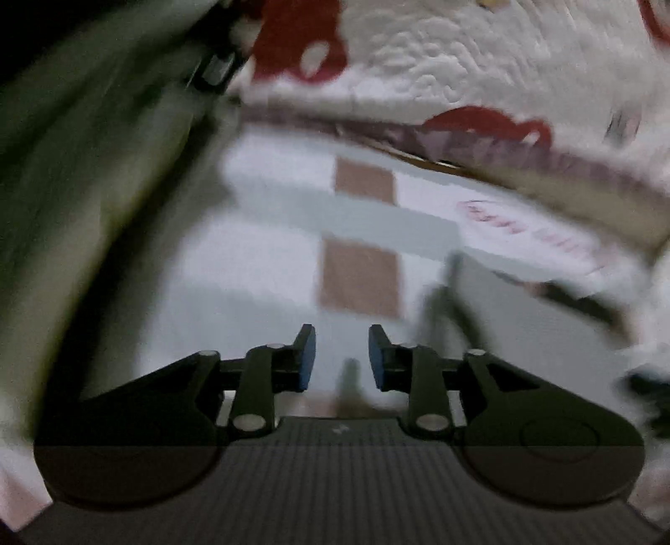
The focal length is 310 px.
- I need to know which of the surface at (314, 117) and the surface at (398, 48) is farther from the camera.
A: the surface at (314, 117)
B: the surface at (398, 48)
- A
- How much farther into the scene does the surface at (556, 175) lie than the surface at (264, 232)?
A: 111 mm
B: 61 mm
- A
- Camera-to-surface at (590, 141) range?
A: 318 mm
B: 73 mm
C: 664 mm
D: 152 mm
- A
- If I'm looking through this camera, how far away is the surface at (508, 132)?
A: 93 mm
B: 656 mm
C: 179 mm
D: 342 mm
- D
- Range to the surface at (158, 398)?
A: 60 mm
B: 123 mm
C: 86 mm
- A
